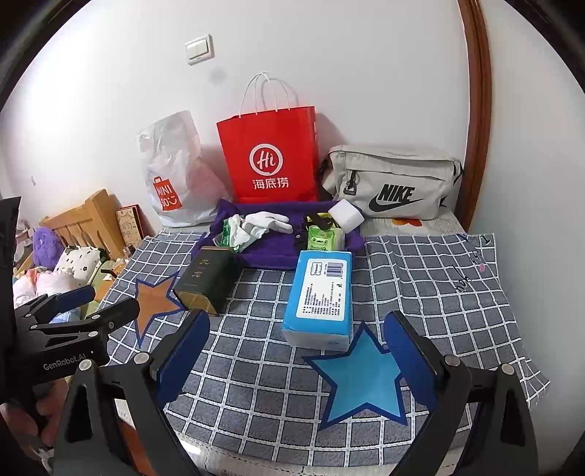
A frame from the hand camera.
How far away does the point at (300, 149) sit from the point where this was shot?
A) 0.493 meters
B) 0.733 meters

A

is the point at (248, 79) closer than 0.8 meters to the camera
A) No
B) Yes

B

camera to the point at (154, 404) distance pls
A) 0.046 meters
B) 0.089 meters
C) 0.331 meters
D) 0.171 meters

A

what depth is the point at (288, 139) at
A) 0.105 meters
B) 0.480 meters
C) 0.049 meters
D) 0.225 meters

B

Between the point at (387, 121) and the point at (475, 258), which is nearer the lens?
A) the point at (387, 121)
B) the point at (475, 258)

B

Could you estimate how far the point at (310, 333) is from the camera?
A) 0.274 meters
B) 0.162 meters
C) 0.095 meters
D) 0.056 meters

A

